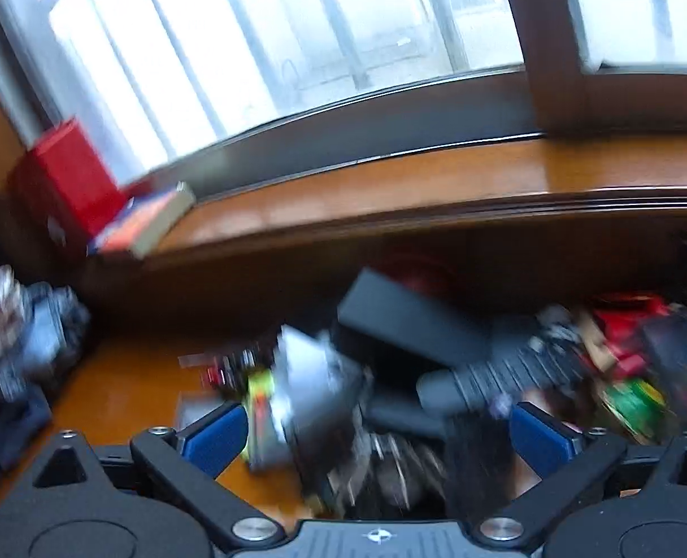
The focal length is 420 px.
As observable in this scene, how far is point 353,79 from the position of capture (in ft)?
1.535

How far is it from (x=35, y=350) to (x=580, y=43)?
686 millimetres

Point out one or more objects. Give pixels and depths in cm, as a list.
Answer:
- long black box (404, 325): 25.0 cm
- red box (65, 183): 47.8 cm

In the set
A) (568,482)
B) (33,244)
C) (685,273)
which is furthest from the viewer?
(33,244)

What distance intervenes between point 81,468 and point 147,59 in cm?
63.8

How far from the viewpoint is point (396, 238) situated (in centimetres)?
29.2

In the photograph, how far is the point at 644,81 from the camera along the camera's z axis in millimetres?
232

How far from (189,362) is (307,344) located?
0.211m

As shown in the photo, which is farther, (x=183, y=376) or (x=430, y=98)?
(x=183, y=376)

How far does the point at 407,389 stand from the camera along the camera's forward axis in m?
0.235

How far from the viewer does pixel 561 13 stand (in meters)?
0.228

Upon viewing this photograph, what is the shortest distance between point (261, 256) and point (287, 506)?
199 millimetres

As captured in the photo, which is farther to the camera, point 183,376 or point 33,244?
point 33,244

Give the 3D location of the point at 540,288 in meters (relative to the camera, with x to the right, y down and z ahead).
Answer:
(0.137, 0.005, 0.272)

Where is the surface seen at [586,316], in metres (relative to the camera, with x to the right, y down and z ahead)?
(0.156, 0.023, 0.239)

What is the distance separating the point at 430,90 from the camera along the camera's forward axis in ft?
1.142

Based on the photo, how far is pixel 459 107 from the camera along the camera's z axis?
0.345 meters

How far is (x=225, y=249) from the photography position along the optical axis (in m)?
0.369
